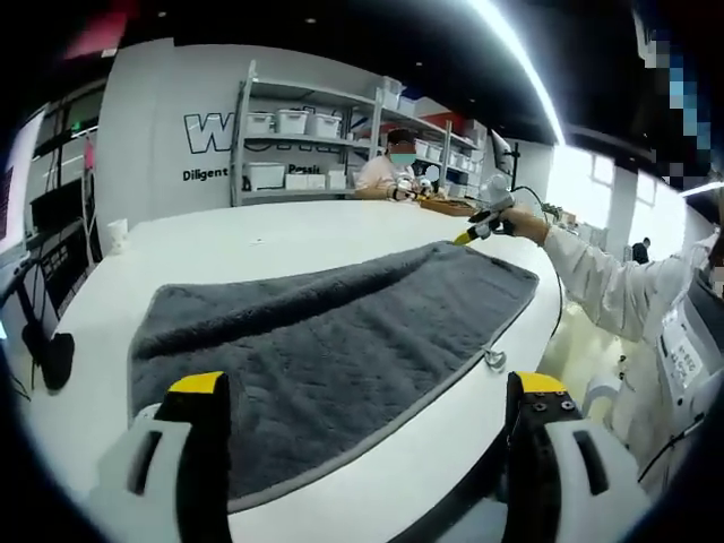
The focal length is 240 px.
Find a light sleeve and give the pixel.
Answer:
[605, 289]

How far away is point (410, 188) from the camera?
1.60 metres

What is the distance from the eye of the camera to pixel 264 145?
231.5cm

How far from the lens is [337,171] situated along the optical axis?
270.1cm

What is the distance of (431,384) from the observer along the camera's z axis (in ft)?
0.67

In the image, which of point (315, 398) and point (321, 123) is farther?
point (321, 123)

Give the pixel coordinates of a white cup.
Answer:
(115,235)

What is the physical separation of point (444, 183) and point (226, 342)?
3888 mm

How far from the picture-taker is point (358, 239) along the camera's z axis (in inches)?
25.08

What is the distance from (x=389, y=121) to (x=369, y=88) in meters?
0.67

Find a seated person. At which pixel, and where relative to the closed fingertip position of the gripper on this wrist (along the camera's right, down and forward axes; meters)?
[390, 170], offset (0.181, -0.803, 1.532)

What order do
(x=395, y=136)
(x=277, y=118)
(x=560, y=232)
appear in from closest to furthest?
1. (x=560, y=232)
2. (x=395, y=136)
3. (x=277, y=118)

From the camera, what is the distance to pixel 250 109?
78.16 inches

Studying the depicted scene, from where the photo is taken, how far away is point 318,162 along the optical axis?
285.7 cm

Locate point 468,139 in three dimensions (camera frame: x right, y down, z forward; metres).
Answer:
(1.970, -2.545, 3.796)

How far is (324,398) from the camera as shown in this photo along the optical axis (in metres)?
0.17

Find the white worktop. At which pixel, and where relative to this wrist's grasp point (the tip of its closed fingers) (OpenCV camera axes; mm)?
[283, 232], offset (-231, -160, 512)

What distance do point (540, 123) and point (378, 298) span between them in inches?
219.09

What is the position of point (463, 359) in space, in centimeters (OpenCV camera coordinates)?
(10.7, 9.7, 23.8)

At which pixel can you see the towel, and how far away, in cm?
(339, 339), 24.9 cm

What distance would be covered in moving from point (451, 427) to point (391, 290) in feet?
0.76

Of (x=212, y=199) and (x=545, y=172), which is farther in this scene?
(x=545, y=172)
